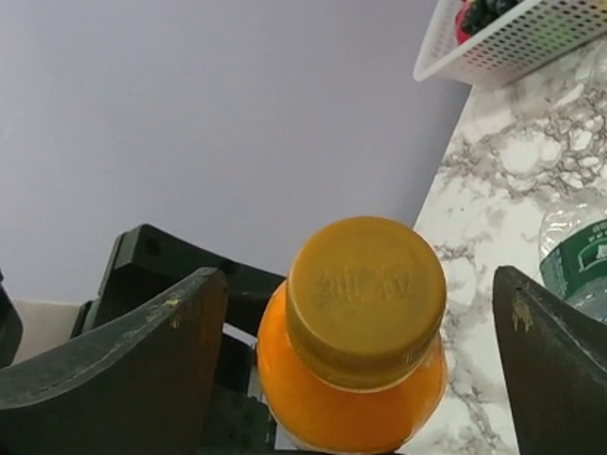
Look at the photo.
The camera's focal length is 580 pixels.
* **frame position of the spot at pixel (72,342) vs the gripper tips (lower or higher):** lower
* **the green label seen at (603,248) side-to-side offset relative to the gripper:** 16.2 cm to the right
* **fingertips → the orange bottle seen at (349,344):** 2.0 cm
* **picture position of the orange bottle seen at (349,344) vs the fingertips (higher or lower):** lower
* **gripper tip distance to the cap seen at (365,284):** 0.9 cm
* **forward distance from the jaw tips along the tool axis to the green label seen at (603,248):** 15.2 cm
